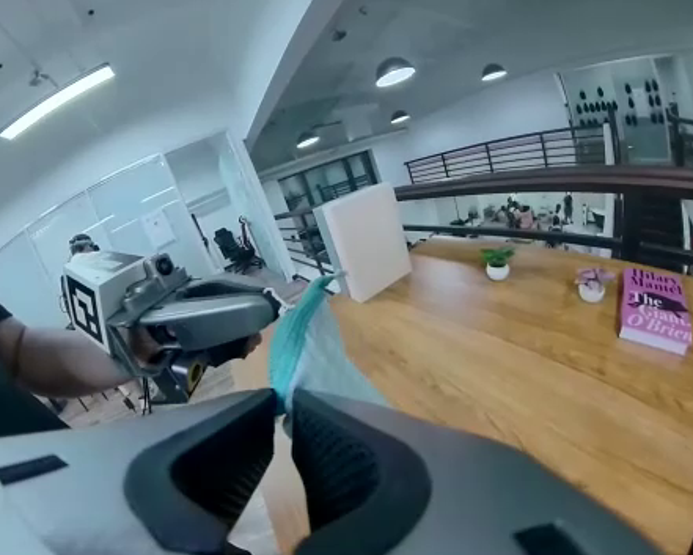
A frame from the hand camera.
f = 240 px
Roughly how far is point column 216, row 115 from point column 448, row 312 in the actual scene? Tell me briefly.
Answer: Somewhere around 330.4 cm.
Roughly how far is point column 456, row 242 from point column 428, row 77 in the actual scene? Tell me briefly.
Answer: Somewhere around 583.4 cm.
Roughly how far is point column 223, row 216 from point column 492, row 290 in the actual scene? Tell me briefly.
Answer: Somewhere around 552.7 cm.
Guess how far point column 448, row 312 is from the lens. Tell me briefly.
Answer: Maybe 60.5 cm.
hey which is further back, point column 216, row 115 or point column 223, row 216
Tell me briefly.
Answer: Point column 223, row 216.
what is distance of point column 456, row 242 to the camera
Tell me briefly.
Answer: I'd estimate 95.3 cm.
